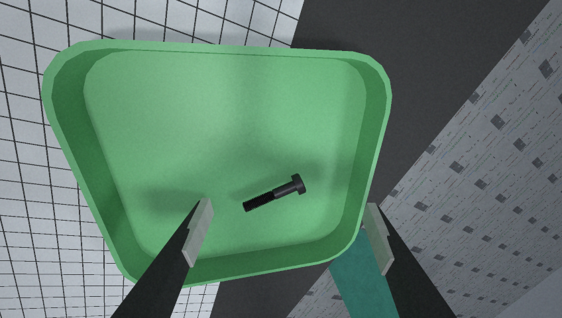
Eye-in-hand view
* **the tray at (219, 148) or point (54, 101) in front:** point (54, 101)
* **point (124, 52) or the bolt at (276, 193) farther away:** the bolt at (276, 193)
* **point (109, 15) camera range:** 9.4 cm
